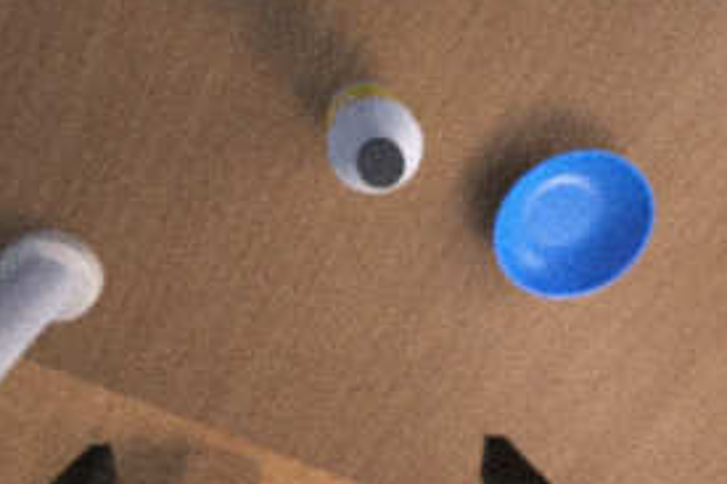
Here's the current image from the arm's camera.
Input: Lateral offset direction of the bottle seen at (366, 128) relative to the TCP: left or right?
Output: Compared with the jaws, the bottle seen at (366, 128) is off to the right.
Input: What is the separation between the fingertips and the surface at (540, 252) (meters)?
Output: The surface at (540, 252) lies roughly 0.419 m from the fingertips.
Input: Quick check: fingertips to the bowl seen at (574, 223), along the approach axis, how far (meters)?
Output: Looking down the gripper's axis, the fingertips are behind the bowl seen at (574, 223) by 0.343 m.
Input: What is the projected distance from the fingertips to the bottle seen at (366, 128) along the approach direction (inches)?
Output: Along the gripper's pointing direction, the bottle seen at (366, 128) lies ahead of the fingertips by 8.7 in.
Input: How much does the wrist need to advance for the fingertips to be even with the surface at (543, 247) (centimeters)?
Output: The forward offset of the surface at (543, 247) from the gripper's fingertips along the gripper's pointing direction is 34.3 cm.
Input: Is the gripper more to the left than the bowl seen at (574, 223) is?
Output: yes
